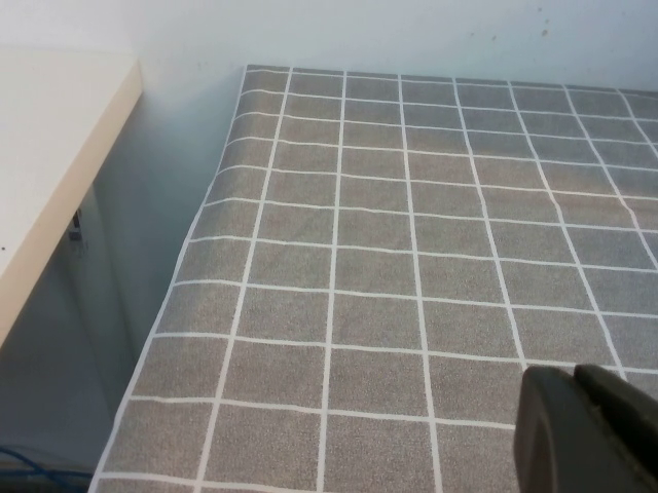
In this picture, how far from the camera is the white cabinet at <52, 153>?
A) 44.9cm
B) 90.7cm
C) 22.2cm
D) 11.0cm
A) 44.9cm
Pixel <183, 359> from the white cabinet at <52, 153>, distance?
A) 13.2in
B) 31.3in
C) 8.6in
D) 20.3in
C) 8.6in
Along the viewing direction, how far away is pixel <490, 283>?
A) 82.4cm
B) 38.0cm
B) 38.0cm
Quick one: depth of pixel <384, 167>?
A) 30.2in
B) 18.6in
B) 18.6in
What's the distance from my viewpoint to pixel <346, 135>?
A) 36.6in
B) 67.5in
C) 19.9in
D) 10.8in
C) 19.9in
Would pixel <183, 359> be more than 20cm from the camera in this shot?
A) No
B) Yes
B) Yes
